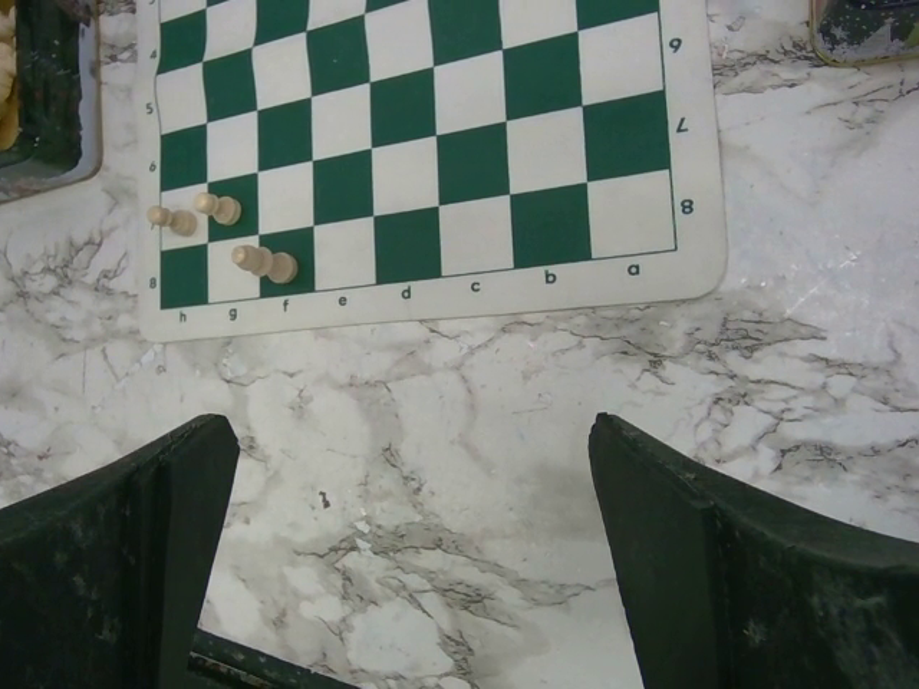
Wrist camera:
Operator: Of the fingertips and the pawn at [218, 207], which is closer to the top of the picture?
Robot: the pawn at [218, 207]
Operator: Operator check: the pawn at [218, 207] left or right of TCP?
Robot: left
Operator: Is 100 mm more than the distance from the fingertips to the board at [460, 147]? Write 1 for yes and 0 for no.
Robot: 0
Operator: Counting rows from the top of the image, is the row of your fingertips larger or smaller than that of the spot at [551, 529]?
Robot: smaller
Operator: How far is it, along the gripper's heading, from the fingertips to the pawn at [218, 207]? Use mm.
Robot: 211
